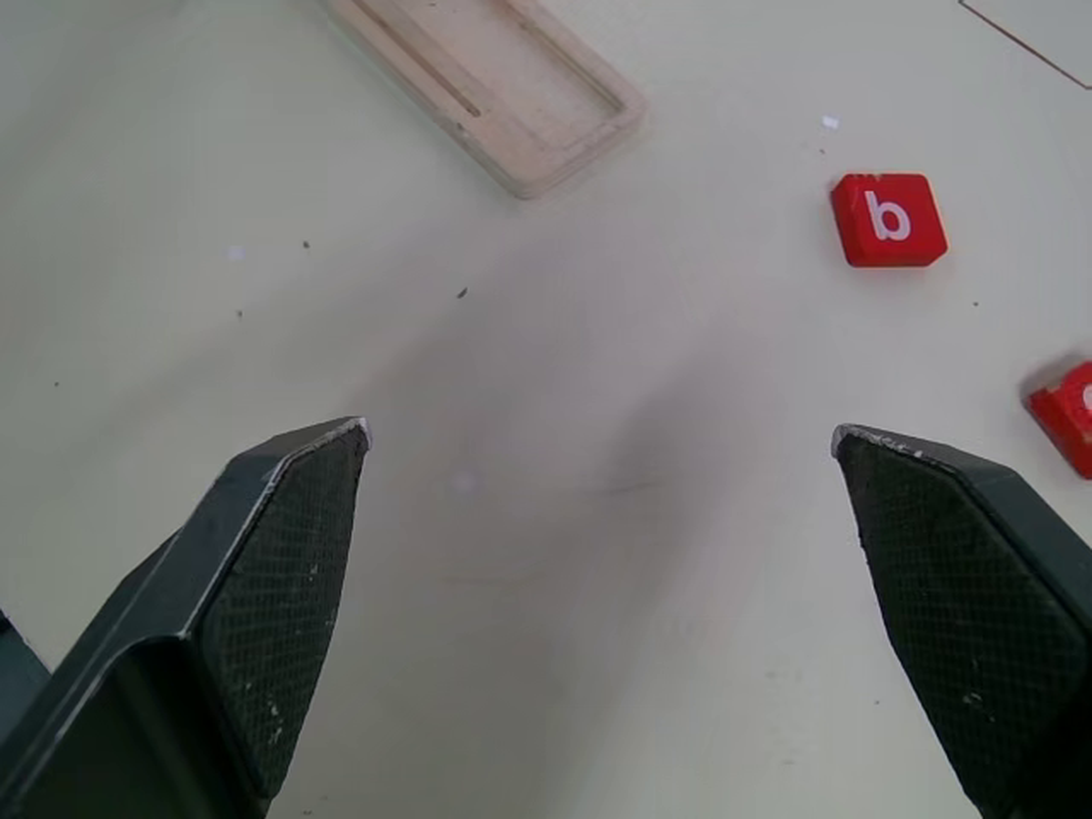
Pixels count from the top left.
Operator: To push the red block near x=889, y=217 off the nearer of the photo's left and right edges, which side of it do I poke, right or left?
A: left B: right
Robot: A
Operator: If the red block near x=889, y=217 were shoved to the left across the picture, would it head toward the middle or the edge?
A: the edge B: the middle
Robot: B
